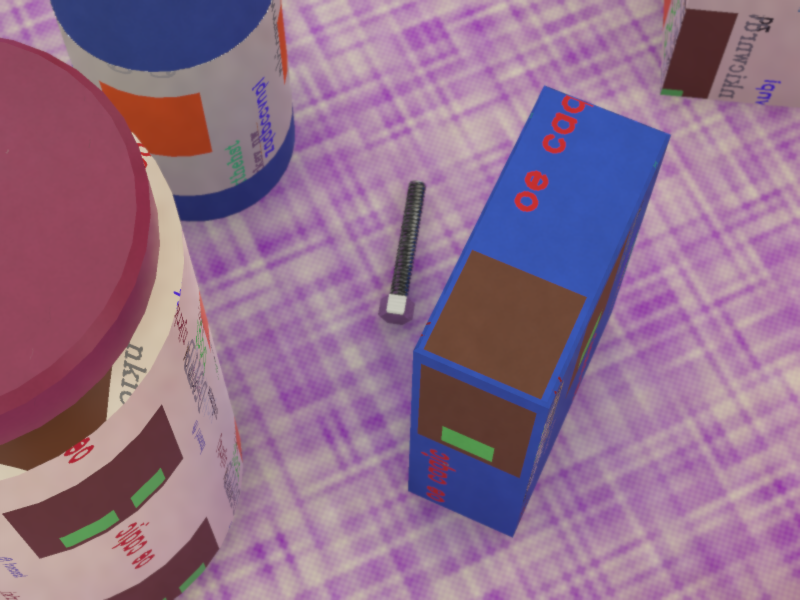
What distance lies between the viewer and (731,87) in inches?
16.28

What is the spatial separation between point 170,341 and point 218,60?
0.100m

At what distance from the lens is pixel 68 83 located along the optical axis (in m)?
0.256

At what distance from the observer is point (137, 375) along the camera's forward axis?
0.255 metres

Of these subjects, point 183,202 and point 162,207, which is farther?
point 183,202

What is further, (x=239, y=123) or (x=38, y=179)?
(x=239, y=123)

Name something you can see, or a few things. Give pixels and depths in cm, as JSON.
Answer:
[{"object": "bolt", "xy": [404, 262], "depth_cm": 39.3}]

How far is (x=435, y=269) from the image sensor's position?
15.71 inches

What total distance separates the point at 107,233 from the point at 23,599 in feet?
0.356

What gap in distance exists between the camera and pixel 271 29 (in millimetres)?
352

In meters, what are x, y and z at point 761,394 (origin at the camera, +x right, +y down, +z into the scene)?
(0.092, 0.024, 0.385)

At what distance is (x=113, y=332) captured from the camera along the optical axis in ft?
0.793

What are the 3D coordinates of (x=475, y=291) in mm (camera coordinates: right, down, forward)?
(15, -2, 294)

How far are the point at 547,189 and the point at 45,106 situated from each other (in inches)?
4.03

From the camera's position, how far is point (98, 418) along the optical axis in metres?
0.251

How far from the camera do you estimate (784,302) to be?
396 millimetres

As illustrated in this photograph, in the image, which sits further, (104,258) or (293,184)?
(293,184)

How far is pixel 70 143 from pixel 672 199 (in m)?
0.203
